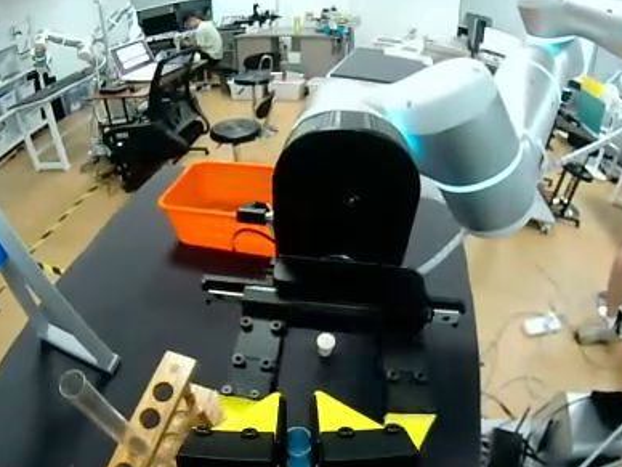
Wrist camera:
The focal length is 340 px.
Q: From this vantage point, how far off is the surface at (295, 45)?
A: 356 cm
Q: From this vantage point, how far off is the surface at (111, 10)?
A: 415 cm
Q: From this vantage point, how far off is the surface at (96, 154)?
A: 250 cm
